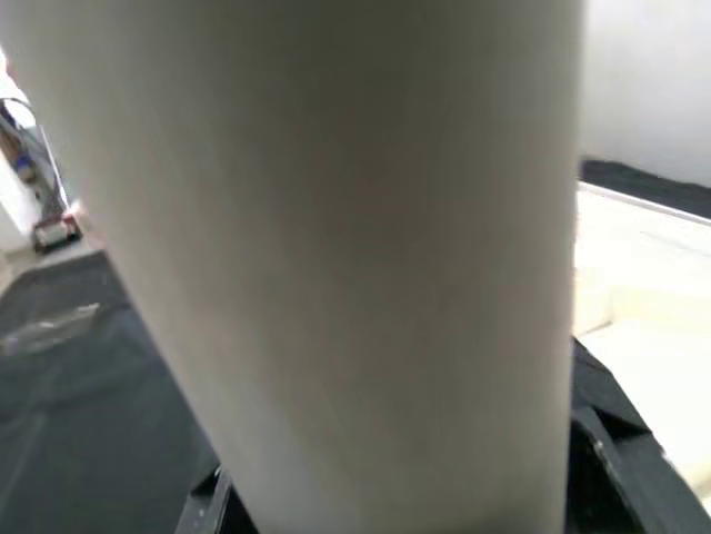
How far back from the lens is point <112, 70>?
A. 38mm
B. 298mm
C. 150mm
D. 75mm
A
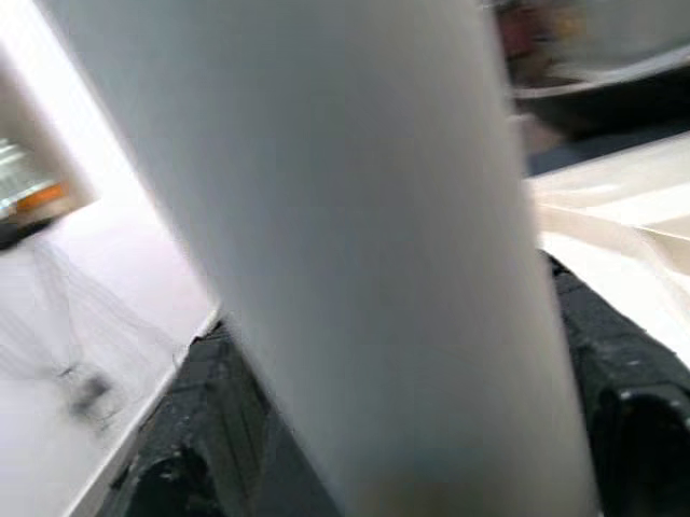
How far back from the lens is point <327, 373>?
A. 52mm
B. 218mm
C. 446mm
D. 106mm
A
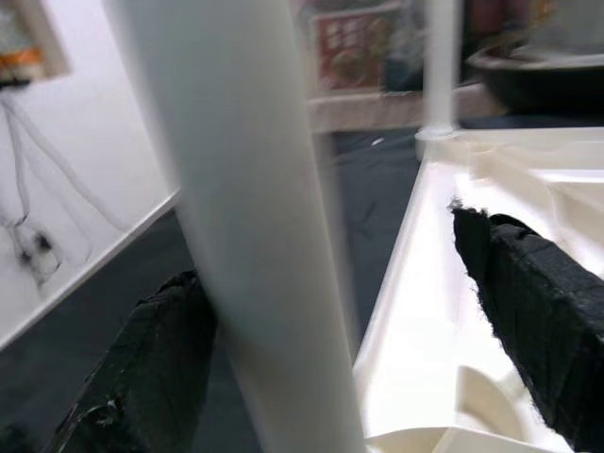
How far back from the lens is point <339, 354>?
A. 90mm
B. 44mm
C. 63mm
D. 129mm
A
